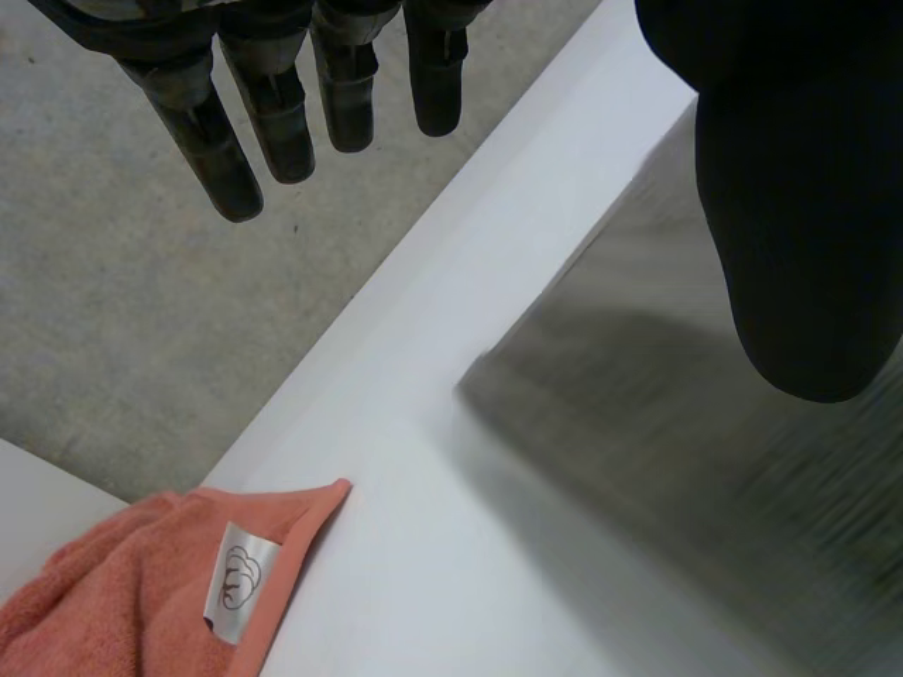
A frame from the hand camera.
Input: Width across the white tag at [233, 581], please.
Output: 25 mm
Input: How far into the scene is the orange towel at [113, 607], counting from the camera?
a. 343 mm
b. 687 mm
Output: a.
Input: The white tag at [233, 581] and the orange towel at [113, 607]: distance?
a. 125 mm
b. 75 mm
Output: a.
